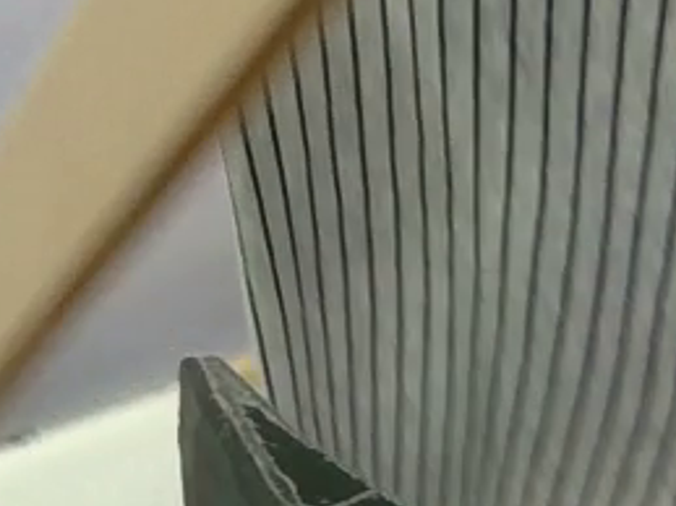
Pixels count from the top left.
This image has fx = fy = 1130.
Question: Camera-to-spot at (92, 136) range?
(1) 0.077 metres
(2) 0.151 metres
Answer: 2

Question: Out of the spot at (236, 84) and the spot at (565, 183), which is closer in?
(1) the spot at (236, 84)
(2) the spot at (565, 183)
Answer: 1

Question: The spot at (601, 444) or the spot at (627, 163), farther from camera?
(1) the spot at (601, 444)
(2) the spot at (627, 163)
Answer: 1

Question: distance from camera to the spot at (105, 204)?
(1) 0.152 metres
(2) 0.037 metres
(3) 0.075 metres
(4) 0.309 metres
Answer: 1

Question: What distance is the spot at (121, 478) from the camera at?
(1) 1.164 metres
(2) 0.423 metres
(3) 1.931 metres
(4) 0.702 metres
Answer: 4

